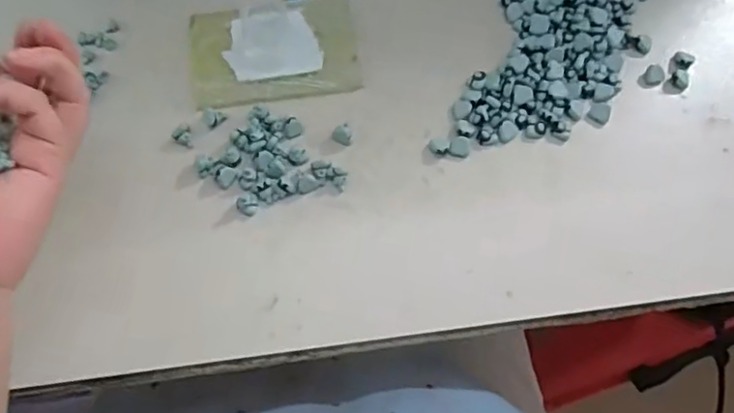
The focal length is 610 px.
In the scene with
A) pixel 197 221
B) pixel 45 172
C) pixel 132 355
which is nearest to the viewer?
pixel 45 172

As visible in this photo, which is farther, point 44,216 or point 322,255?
point 322,255

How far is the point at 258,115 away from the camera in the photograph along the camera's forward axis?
0.364 meters

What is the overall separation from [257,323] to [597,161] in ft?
0.737

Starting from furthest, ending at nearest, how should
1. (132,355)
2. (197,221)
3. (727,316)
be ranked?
(727,316), (197,221), (132,355)

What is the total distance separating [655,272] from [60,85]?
33.0cm

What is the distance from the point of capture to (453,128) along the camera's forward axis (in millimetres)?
374

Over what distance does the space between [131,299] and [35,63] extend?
129 millimetres

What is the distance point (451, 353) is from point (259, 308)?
19.2 centimetres

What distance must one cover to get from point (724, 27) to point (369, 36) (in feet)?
0.789

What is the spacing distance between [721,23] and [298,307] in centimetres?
34.0

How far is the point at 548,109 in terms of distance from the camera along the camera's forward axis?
378 millimetres

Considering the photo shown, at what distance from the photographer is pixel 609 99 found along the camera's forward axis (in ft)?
1.265

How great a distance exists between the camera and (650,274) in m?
0.352

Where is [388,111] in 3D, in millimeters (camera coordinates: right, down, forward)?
(13, -59, 376)

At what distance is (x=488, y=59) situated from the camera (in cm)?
39.4

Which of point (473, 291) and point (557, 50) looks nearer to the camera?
point (473, 291)

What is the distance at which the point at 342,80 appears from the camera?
1.253 ft

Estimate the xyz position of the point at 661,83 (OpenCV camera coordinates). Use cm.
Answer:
(18.9, -7.9, 39.4)

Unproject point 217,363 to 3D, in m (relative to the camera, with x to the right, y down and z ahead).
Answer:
(-0.081, 0.083, 0.325)

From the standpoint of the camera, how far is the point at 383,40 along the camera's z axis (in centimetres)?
39.3

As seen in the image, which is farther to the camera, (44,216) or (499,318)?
(499,318)

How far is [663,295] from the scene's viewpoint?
34.9cm
